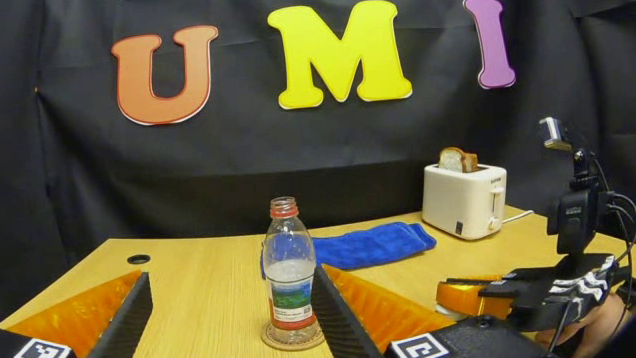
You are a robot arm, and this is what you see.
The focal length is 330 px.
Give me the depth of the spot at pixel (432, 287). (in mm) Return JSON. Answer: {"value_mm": 459}
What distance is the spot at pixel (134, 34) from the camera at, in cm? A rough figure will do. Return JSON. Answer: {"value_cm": 65}
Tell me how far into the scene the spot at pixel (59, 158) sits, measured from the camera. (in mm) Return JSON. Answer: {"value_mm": 650}
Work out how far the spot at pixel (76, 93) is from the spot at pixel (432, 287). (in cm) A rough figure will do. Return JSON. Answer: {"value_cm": 93}
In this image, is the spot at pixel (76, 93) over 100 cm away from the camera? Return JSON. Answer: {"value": false}
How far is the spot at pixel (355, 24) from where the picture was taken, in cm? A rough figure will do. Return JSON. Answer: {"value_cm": 70}
